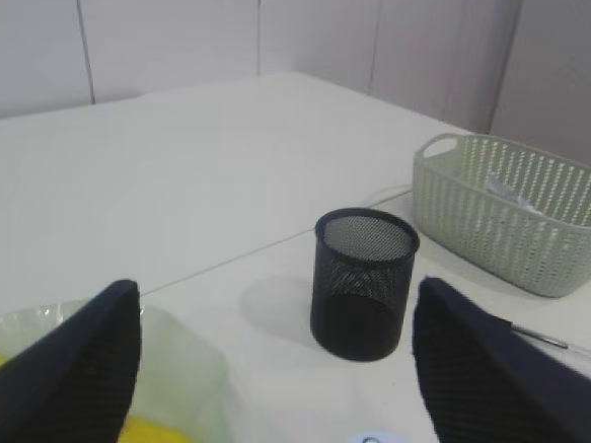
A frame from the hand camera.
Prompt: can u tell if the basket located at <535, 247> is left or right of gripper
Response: Right

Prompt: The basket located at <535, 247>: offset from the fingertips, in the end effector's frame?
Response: Right by 9.7 in; down by 6.0 in; forward by 12.5 in

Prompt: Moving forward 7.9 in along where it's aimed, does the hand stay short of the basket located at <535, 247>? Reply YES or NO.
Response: YES

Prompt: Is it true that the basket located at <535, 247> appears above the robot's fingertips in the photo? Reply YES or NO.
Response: YES

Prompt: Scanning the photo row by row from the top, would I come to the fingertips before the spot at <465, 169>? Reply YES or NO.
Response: NO

